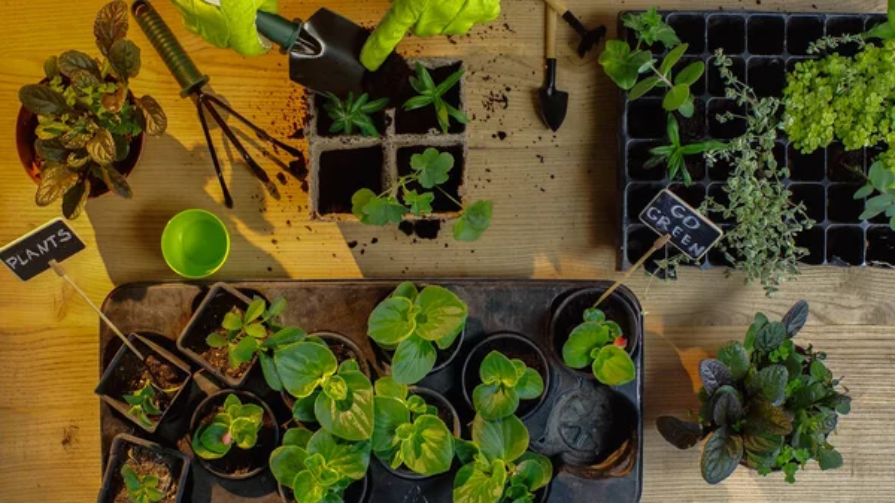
How far is the mini garden shovel at <549, 88> from me, looking through this camera? Answer: Roughly 112.0 centimeters.
In this picture, how far from the camera is the black plastic pot at <209, 326>? Answer: About 107.5 centimeters.
What's the distance from my viewpoint to the wooden stake at <93, 306>? Answer: The depth is 104.0 centimeters.
What's the depth of the metal garden trowel in this frame? Answer: It's 103.1 centimeters away.
Estimate depth: the terracotta pot at <35, 161>. Answer: The camera is 108.5 centimeters from the terracotta pot at <35, 161>.
How far from the camera would you say the point at <428, 332> is? Answer: Roughly 99.1 centimeters from the viewpoint.
What's the z-distance of the green plastic cup from the camera? Answer: Looks like 110.3 centimeters.
